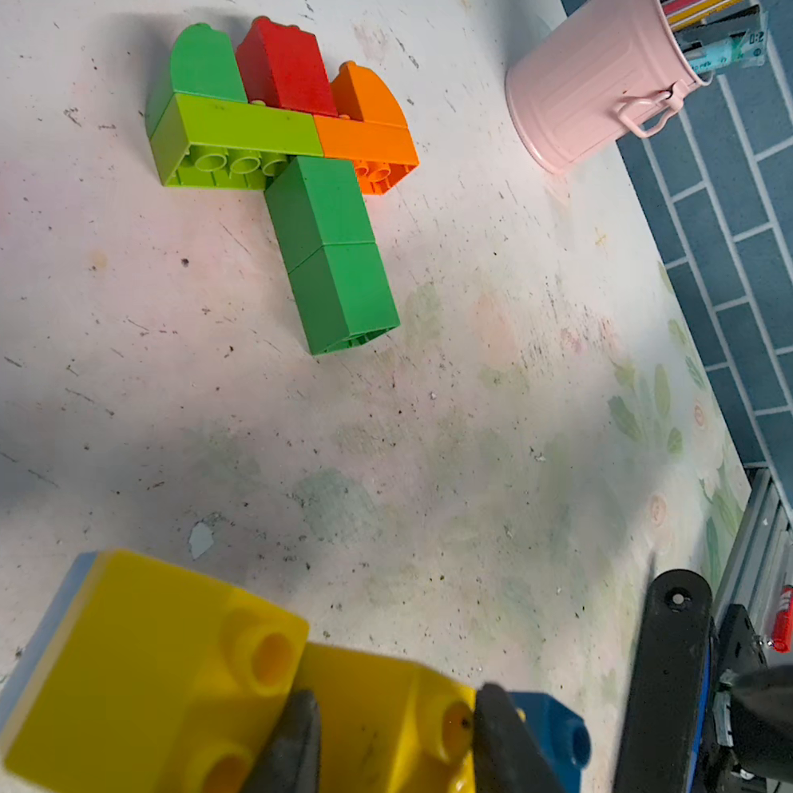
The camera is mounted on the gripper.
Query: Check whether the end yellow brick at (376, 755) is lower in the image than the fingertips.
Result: Yes
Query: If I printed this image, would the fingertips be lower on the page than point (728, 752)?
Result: No
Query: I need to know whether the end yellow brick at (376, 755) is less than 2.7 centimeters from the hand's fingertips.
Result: Yes
